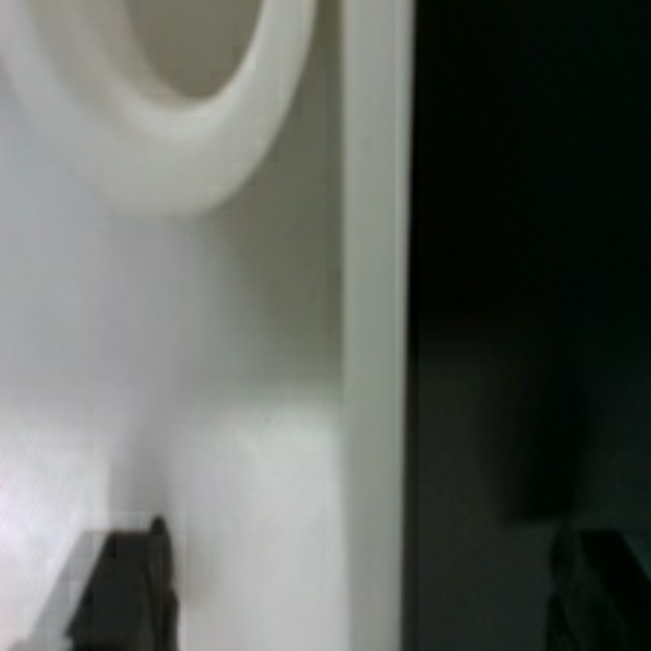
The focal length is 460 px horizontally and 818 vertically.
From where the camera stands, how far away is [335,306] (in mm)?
82

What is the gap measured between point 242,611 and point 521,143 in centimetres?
7.3

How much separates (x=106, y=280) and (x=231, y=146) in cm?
4.2

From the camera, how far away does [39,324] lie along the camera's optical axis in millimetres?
82

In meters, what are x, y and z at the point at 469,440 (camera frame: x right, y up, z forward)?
(0.027, -0.013, 0.089)

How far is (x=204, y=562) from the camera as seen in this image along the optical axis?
3.63 inches

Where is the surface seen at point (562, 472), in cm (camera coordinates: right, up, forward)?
(4.6, -1.7, 9.1)

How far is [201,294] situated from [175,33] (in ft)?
0.081

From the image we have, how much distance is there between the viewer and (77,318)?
0.268 ft

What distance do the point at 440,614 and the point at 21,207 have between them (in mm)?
90

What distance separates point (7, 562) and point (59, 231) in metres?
0.042

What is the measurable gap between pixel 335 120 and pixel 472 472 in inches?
1.84

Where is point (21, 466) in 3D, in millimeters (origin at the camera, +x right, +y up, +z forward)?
(-58, -16, 87)

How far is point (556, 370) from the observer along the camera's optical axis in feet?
0.284

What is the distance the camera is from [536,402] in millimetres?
88

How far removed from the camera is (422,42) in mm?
75

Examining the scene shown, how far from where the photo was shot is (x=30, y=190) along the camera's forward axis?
0.252 ft

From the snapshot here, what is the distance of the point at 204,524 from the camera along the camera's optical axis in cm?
9.0
